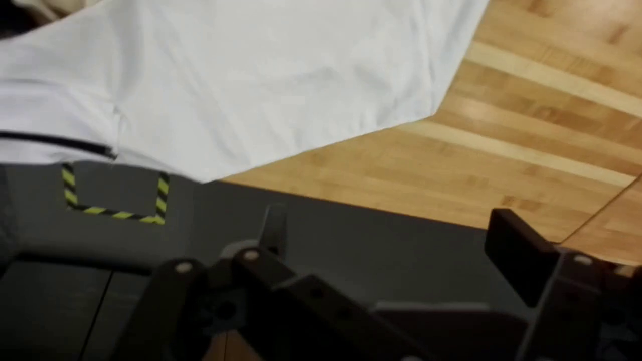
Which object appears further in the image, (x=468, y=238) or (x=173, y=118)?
(x=468, y=238)

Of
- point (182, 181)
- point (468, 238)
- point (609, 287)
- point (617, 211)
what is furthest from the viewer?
point (468, 238)

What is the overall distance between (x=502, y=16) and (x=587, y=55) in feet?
0.528

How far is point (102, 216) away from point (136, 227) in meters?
0.194

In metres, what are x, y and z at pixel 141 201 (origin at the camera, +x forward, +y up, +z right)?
(2.065, -0.119, -1.012)

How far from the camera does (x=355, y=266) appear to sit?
8.935 ft

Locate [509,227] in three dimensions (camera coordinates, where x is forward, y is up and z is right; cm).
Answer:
(14.3, -1.8, 7.3)

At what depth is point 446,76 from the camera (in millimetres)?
512

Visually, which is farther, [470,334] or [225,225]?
[225,225]

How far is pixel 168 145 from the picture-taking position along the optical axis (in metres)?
0.529

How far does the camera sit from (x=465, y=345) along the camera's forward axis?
8.2 cm

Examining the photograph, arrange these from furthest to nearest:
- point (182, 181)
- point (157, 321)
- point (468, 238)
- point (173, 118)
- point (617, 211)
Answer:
point (468, 238), point (182, 181), point (617, 211), point (173, 118), point (157, 321)

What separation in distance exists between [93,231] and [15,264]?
53.1cm

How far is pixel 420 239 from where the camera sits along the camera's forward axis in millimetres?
2549

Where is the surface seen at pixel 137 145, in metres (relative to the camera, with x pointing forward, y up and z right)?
(0.516, 0.050, -0.258)

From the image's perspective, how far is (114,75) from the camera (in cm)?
45.4

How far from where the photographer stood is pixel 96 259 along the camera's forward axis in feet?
7.741

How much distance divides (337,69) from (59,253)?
8.264 feet

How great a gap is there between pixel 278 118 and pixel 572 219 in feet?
2.233

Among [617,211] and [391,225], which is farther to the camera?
[391,225]

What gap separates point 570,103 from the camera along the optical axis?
58.7cm

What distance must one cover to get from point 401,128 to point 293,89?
7.27 inches

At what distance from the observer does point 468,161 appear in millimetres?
643
